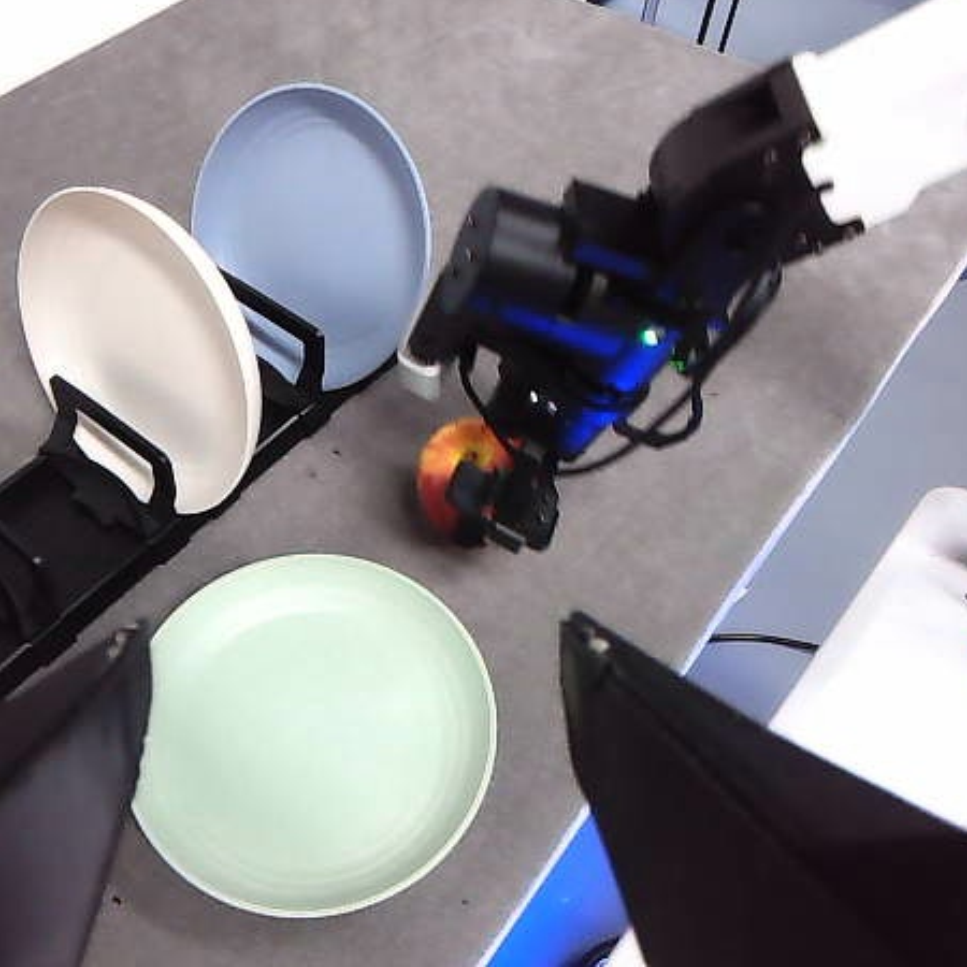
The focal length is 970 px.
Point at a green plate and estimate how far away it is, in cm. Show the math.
Position in the image: (321, 757)
Endpoints: (299, 916), (338, 557)
Apparent size = √((338 − 299)² + (916 − 557)²) = 361 px
True size ≈ 19.6 cm
Distance = focal length × true size ÷ apparent size = 970 × 19.6 ÷ 361 = 52.7 cm
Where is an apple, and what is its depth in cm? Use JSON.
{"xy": [463, 441], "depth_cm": 58.0}
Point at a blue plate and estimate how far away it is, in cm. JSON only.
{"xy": [310, 205], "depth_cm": 66.3}
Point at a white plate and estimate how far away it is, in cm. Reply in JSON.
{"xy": [134, 316], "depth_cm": 58.9}
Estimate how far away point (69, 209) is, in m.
0.558
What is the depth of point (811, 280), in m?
0.761
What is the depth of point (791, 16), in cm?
242.9
